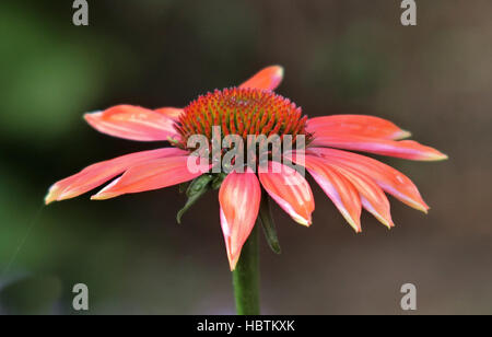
Estimate how far the drooping petal @ (103, 173) lies from the spiky central cone @ (242, 115) in the physical scene. (in centimeters) Answer: 3 centimetres
Tell me if the spiky central cone @ (242, 115) is nearer to the camera than 40 centimetres. Yes or no? Answer: Yes
how far away is the flower head @ (248, 184) from the camera in this shot
(in centimeters) Answer: 17 centimetres
What's the straight distance from the spot at pixel (257, 127) over to the flower head @ (248, 184) (centimeters)? Answer: 2 centimetres
In the actual world, the green sepal @ (268, 223) is how far from the spot at pixel (219, 113) (centimeters)? Answer: 3 centimetres
